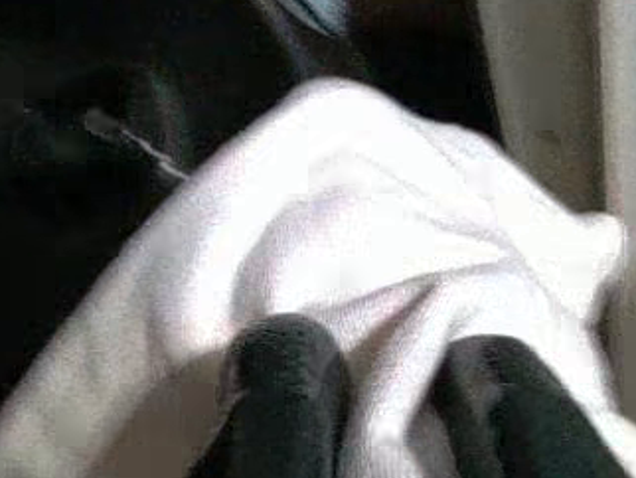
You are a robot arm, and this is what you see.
**Question:** Taking the spot at [362, 413] as the reference, how far behind it is the spot at [224, 322] in depth (centimeters)?
**Answer:** 3.3 centimetres

**Question:** Taking the spot at [241, 461] as the reference, how far behind it is the spot at [164, 305] in depth (centimeters)?
**Answer:** 5.5 centimetres

**Question:** Taking the spot at [281, 423] as the reference, how far behind it is the spot at [176, 236] in depth (centimeters)?
**Answer:** 5.6 centimetres

